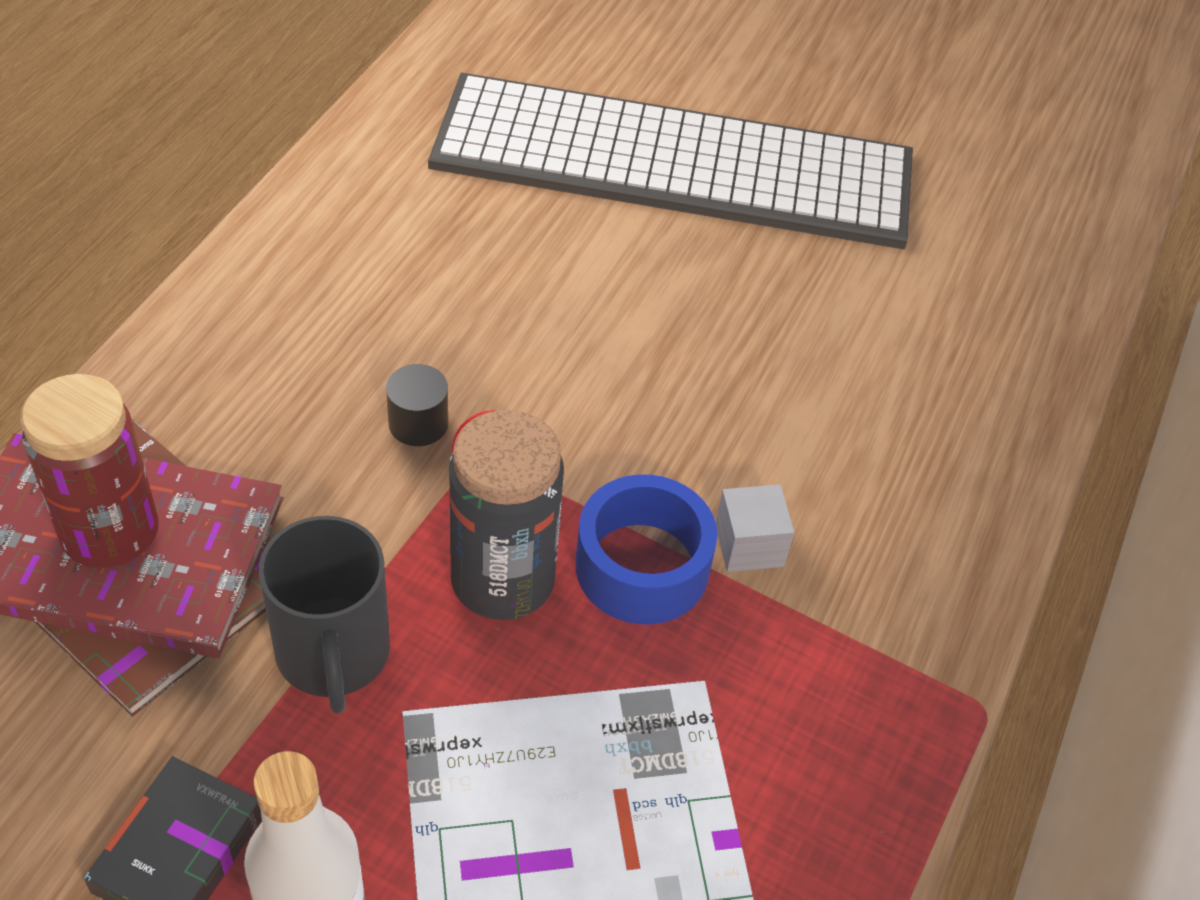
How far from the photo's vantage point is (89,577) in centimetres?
103.3

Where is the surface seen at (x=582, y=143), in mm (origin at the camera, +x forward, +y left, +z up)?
(1370, 16, 280)

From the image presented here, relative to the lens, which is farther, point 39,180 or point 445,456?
point 39,180

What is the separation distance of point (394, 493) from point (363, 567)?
0.119 metres

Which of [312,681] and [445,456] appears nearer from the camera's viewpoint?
[312,681]

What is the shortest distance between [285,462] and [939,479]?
1.663 ft

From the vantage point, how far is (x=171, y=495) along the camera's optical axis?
3.546ft

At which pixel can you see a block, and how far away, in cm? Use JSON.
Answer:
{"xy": [754, 528], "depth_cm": 107.9}

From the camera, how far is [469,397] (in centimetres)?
119.4

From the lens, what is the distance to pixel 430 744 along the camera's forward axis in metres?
1.003

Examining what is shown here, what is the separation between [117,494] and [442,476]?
0.254m

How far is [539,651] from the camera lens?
41.47 inches

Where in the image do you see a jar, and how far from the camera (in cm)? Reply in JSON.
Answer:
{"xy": [504, 513], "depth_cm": 96.1}

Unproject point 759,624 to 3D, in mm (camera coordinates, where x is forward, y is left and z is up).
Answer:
(1080, -115, -126)

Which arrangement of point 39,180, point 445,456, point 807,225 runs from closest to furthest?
point 445,456, point 807,225, point 39,180

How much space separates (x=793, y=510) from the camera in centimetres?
114.7

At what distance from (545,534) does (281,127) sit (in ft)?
5.036

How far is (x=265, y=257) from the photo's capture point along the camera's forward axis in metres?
1.275

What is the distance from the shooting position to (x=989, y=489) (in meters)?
1.173
